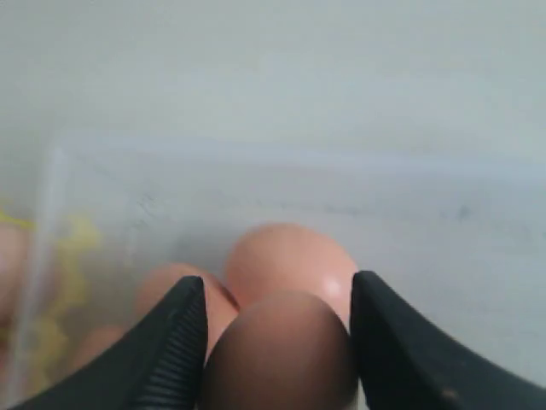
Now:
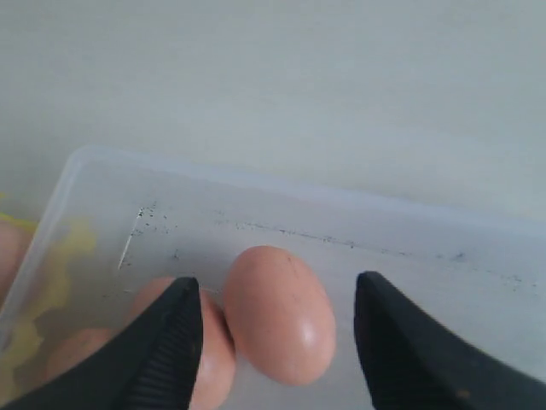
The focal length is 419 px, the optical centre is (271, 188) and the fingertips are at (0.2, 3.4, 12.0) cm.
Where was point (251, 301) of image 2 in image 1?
[255, 281]
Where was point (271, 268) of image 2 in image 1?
[272, 245]
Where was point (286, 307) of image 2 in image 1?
[292, 285]
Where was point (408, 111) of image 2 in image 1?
[407, 52]
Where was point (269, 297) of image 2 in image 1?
[273, 276]
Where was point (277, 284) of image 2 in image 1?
[281, 262]
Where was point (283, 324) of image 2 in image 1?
[290, 302]
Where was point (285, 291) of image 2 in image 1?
[290, 270]
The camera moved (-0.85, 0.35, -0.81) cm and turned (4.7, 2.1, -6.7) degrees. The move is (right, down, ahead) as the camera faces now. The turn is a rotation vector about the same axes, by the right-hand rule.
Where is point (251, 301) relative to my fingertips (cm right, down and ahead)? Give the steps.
Same point in image 1: (255, 281)
Lens distortion: small
Corrected for the turn = (255, 281) rotated by (-4.7, -2.1, 6.7) degrees = (226, 315)
Shift in x = 226 − 251 = -25 px
Pixels from centre = 226 − 271 = -45 px
Depth = (focal length × move right − pixels from centre × move ahead) / shift = (419 × (-0.85) − (-45) × (-0.81)) / (-25) = (-356.15 − 36.45) / (-25) = -392.6 / (-25) = 15.7 cm
Right of the camera = (x − centre x) × depth / focal length = (251 − 271) × 15.7 / 419 = -0.7 cm
Down from the camera = (y − centre y) × depth / focal length = (301 − 188) × 15.7 / 419 = 4.2 cm
From the fingertips = (right, down, depth) − fingertips = (-0.7, 4.2, 15.7) − (0.2, 3.4, 12.0) = (-0.9, 0.8, 3.7) cm
Would the fingertips close on that exact spot? no
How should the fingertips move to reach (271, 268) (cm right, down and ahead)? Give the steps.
Same point in image 1: (272, 245)
Lens distortion: small
Corrected for the turn = (272, 245) rotated by (-4.7, -2.1, 6.7) degrees = (248, 279)
Shift in x = 248 − 271 = -23 px
Pixels from centre = 248 − 271 = -23 px
Depth = (focal length × move right − pixels from centre × move ahead) / shift = (419 × (-0.85) − (-23) × (-0.81)) / (-23) = (-356.15 − 18.63) / (-23) = -374.78 / (-23) = 16.3 cm
Right of the camera = (x − centre x) × depth / focal length = (271 − 271) × 16.3 / 419 = 0.0 cm
Down from the camera = (y − centre y) × depth / focal length = (268 − 188) × 16.3 / 419 = 3.1 cm
From the fingertips = (right, down, depth) − fingertips = (0.0, 3.1, 16.3) − (0.2, 3.4, 12.0) = (-0.2, -0.3, 4.3) cm
Would the fingertips close on that exact spot? no
